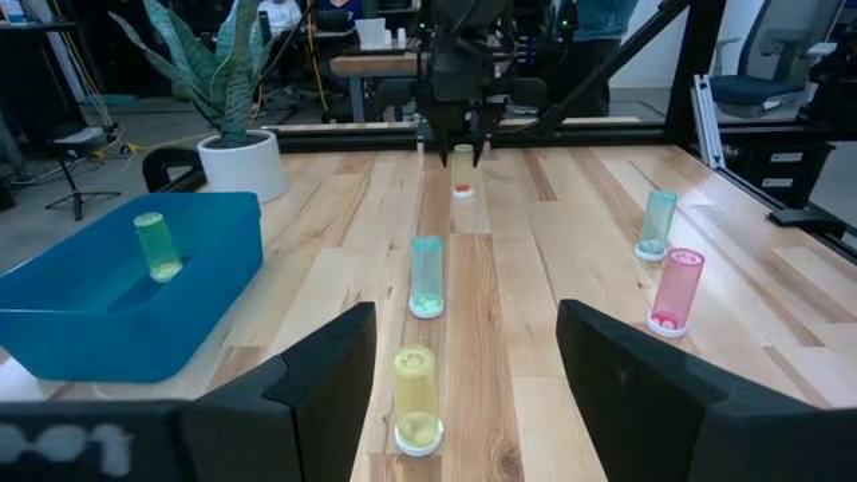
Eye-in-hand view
Is a small leftward camera yaw a good way to centre the pink bottle located at (675, 291)?
=> No
If the yellow bottle located at (417, 399) slides right in the image, does the sideways gap between it and the pink bottle located at (675, 291) get smaller?
=> Yes
To bring the camera into contact with one of the yellow bottle located at (417, 399) or the teal bottle located at (427, 276), which needs more travel?
=> The teal bottle
Using top-left origin pixel coordinates, which of the yellow bottle located at (417, 399) or the teal bottle located at (427, 276) has the maximum vertical coordinate?
=> The yellow bottle
